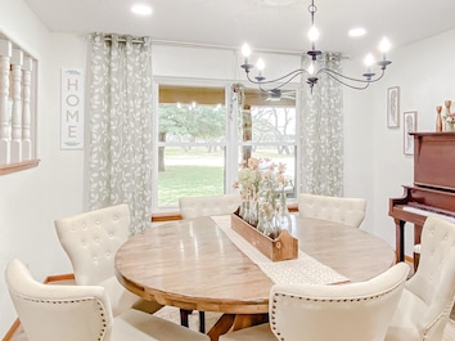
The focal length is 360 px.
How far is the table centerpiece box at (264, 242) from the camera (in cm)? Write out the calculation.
Opposite edges: (231, 227), (298, 248)
Actual size ≈ 34.8 cm
Size in the image = sqrt((298 - 231)^2 + (248 - 227)^2) = 70 px
Depth = focal length * actual size / size in the image = 360 * 34.8 / 70 = 179.0 cm
